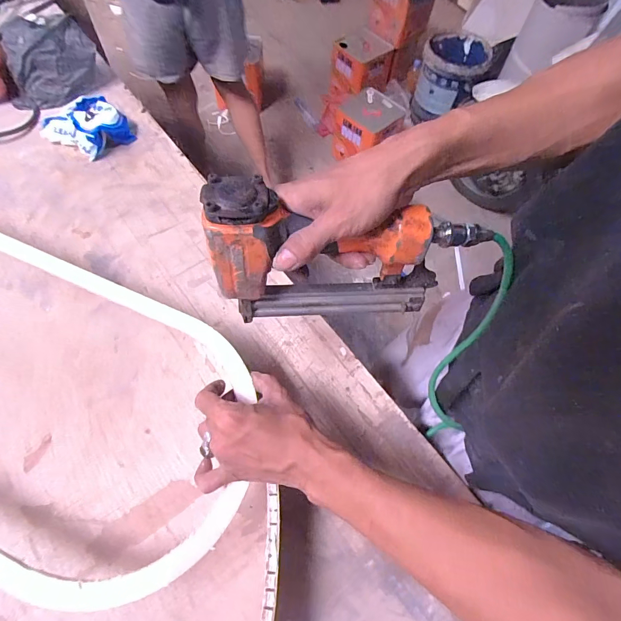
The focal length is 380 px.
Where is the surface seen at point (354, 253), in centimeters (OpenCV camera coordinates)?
(4.0, -5.2, 34.5)

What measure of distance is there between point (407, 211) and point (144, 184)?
526 mm

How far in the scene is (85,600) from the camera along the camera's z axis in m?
0.33

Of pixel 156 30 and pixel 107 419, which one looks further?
pixel 156 30

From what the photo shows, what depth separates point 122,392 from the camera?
0.51 m

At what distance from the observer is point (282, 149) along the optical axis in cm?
186.1

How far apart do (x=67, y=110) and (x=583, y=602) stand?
922 mm

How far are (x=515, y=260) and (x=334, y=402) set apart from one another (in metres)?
0.28

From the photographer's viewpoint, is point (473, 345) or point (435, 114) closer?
point (473, 345)

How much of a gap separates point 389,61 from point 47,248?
197.5 cm

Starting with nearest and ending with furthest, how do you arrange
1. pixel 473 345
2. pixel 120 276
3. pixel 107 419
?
pixel 473 345, pixel 107 419, pixel 120 276

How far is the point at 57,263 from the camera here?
1.560 ft

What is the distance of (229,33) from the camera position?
1.14 m

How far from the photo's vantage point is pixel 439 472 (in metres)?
0.48

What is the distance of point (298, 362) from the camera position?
54.2 centimetres

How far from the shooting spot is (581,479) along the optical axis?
27.5 centimetres

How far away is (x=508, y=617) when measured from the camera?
23.9cm

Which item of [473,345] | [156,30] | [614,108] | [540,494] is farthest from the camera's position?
[156,30]

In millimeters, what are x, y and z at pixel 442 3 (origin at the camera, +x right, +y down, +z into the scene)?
(748, -1735, 2155)

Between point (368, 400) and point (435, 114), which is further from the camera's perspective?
point (435, 114)

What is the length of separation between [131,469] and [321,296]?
0.32 m

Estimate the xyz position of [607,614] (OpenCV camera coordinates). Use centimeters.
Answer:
(17.1, 17.5, 22.0)

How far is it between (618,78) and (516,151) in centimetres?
8.0
